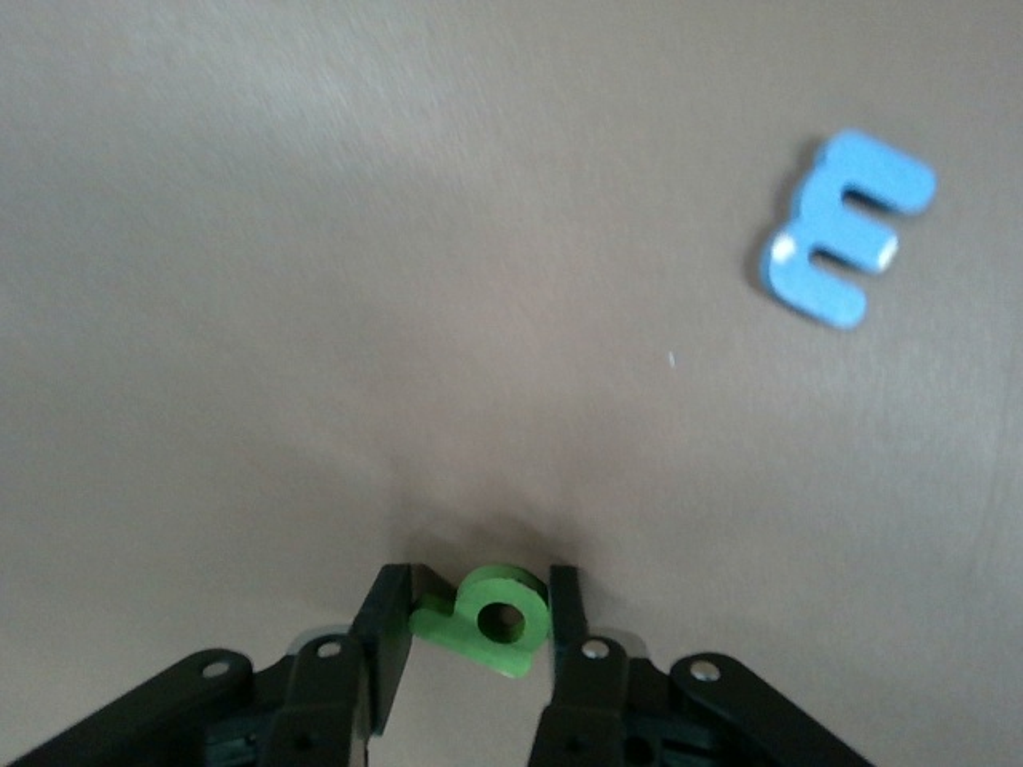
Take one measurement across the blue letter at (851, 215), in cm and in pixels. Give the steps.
Physical span ~ 3.8 cm
Edge pixels: (797, 309), (891, 147)
Span in the image = sqrt((891 - 797)**2 + (309 - 147)**2) = 187 px
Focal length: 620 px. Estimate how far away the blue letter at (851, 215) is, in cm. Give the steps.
Depth = focal length * physical span / span in the image = 620 * 3.8 / 187 = 12.6 cm
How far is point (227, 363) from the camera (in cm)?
15.4
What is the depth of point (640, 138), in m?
0.139
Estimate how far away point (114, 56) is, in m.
0.145
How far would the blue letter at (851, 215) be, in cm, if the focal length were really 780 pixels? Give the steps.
Depth = focal length * physical span / span in the image = 780 * 3.8 / 187 = 15.9 cm
